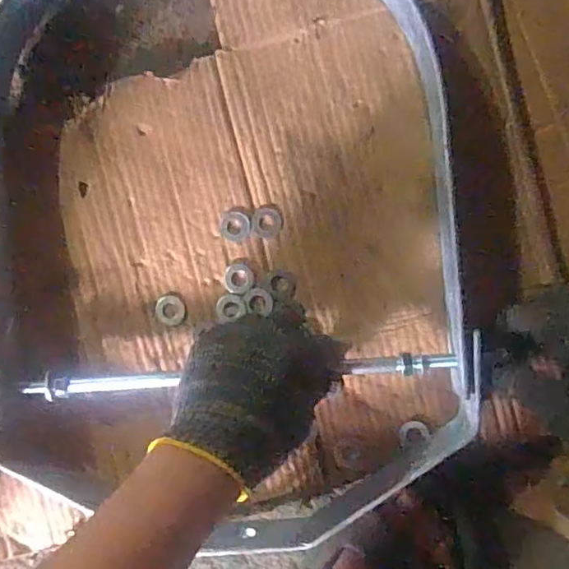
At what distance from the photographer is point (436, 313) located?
0.46 meters

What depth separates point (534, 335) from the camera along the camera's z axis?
45.4 cm

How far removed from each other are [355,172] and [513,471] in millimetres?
280

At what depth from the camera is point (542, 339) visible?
0.45 metres

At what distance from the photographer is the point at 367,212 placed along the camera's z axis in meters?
0.46

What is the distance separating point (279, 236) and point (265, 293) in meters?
0.05

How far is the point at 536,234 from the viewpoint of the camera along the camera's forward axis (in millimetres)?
452

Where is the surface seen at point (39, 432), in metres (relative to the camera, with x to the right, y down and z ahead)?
(-0.201, 0.122, 0.456)

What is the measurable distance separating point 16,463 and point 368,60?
1.434ft

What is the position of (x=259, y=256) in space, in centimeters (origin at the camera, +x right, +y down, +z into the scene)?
(-2.1, -2.3, 46.9)

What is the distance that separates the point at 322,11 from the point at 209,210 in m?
0.19

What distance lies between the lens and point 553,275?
1.476ft

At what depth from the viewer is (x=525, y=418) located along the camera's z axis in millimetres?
457

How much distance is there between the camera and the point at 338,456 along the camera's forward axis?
1.548 ft

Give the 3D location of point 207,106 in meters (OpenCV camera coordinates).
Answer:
(-0.065, -0.150, 0.471)

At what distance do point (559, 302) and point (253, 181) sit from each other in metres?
0.27

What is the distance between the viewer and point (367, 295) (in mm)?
465

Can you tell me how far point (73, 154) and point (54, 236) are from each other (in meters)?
0.07
